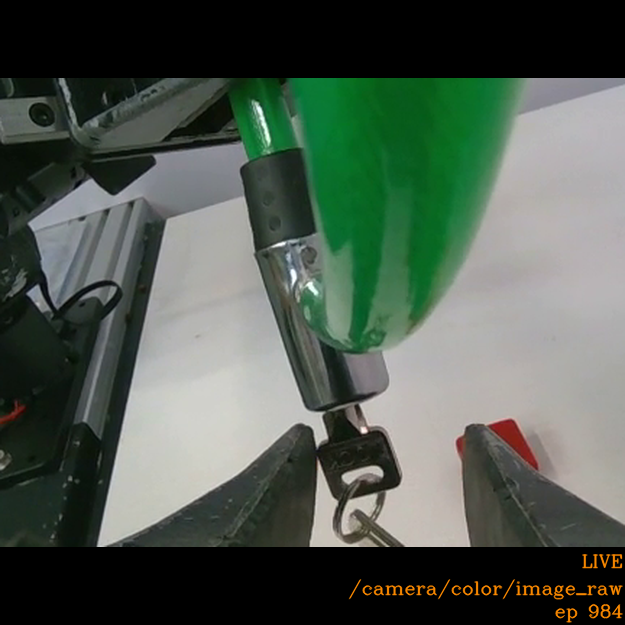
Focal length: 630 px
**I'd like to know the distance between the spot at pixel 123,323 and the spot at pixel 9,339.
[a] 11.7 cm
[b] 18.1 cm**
[a] 11.7 cm

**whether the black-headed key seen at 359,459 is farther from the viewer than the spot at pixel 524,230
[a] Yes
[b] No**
[b] No

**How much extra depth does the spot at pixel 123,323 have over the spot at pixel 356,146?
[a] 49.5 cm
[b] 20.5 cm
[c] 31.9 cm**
[a] 49.5 cm

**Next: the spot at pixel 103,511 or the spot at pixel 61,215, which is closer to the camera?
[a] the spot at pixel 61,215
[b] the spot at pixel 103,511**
[b] the spot at pixel 103,511

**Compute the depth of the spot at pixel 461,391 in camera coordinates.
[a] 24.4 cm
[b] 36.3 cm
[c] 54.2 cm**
[b] 36.3 cm

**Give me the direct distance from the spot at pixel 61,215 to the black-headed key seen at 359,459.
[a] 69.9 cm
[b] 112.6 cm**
[a] 69.9 cm

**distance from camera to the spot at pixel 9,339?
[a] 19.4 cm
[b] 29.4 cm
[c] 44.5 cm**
[c] 44.5 cm

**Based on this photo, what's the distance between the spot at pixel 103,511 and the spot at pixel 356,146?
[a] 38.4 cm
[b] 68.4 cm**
[a] 38.4 cm

